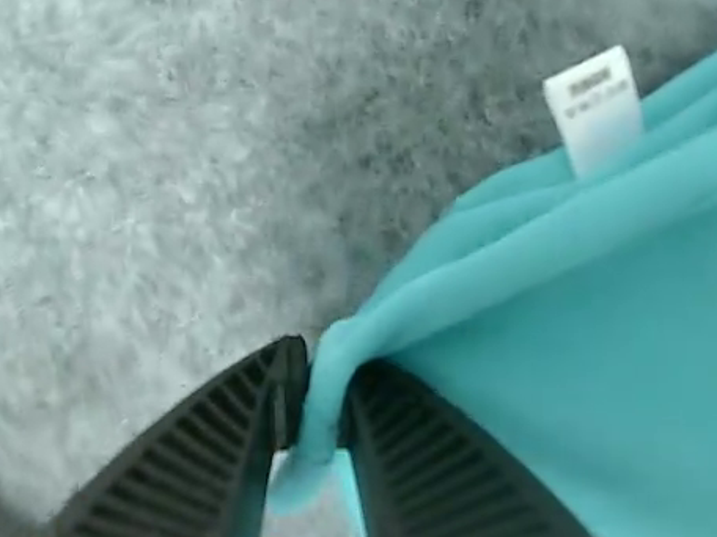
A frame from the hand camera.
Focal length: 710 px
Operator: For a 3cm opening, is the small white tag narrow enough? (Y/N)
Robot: Y
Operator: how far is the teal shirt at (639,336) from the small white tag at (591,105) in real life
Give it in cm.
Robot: 4cm
